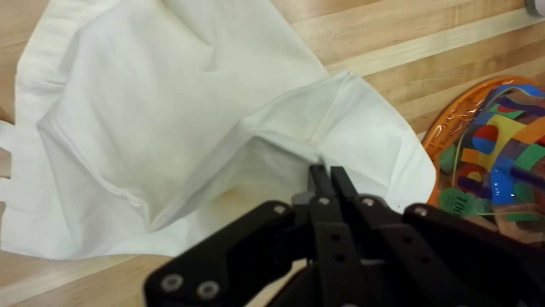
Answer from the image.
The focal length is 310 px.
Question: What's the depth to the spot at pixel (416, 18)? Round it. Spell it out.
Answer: fifteen inches

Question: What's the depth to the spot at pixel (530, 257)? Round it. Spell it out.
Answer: four inches

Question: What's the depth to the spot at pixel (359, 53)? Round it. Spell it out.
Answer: fourteen inches

